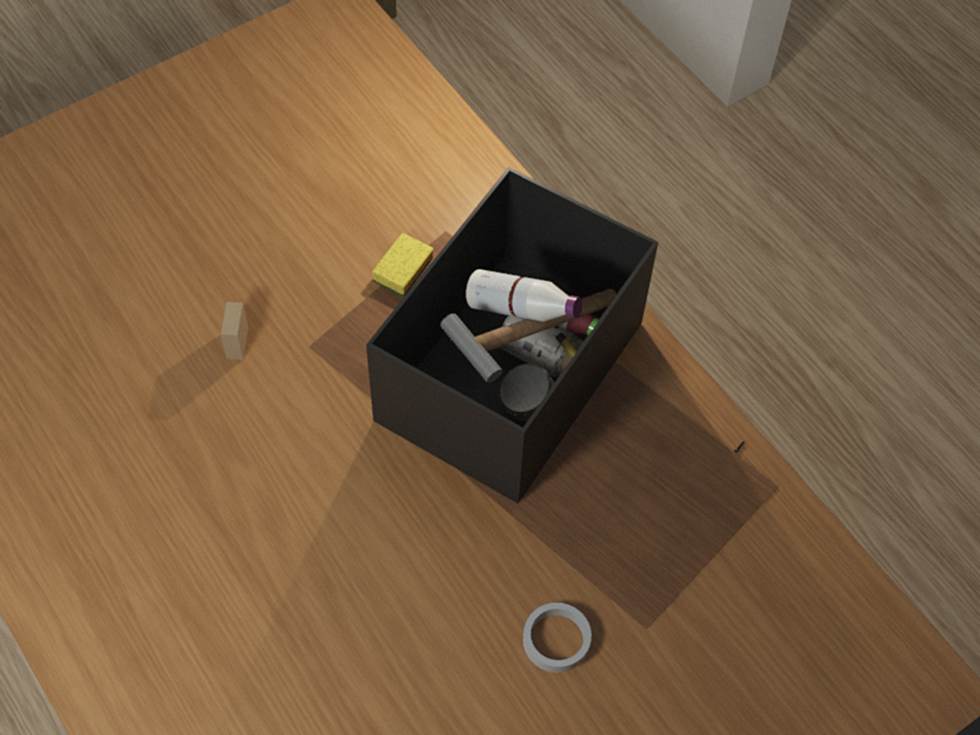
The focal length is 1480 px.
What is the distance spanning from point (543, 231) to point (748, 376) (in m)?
1.034

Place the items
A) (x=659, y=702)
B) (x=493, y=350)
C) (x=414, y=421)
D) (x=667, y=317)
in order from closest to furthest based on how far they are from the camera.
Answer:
(x=659, y=702) < (x=414, y=421) < (x=493, y=350) < (x=667, y=317)

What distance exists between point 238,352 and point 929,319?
1.692 m

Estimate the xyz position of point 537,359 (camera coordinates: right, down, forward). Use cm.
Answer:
(7.3, -1.2, 226.0)

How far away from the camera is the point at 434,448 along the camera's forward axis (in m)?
2.207

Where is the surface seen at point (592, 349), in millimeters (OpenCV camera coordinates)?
(149, -26, 2131)

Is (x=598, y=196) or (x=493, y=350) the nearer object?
(x=493, y=350)

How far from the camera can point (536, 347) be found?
225.4 centimetres

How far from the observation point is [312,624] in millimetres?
2088

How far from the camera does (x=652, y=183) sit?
3.465 m

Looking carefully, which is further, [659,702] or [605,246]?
[605,246]

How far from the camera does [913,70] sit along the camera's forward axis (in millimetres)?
3668

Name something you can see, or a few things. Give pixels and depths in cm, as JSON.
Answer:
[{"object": "battery", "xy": [566, 344], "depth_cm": 223.1}, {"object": "can", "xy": [523, 390], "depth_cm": 223.4}]

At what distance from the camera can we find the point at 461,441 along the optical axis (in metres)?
2.135

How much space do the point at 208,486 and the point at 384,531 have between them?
274 millimetres

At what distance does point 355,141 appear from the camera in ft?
8.346

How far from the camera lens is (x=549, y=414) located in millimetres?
2087

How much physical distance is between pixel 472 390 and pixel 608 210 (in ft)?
4.076
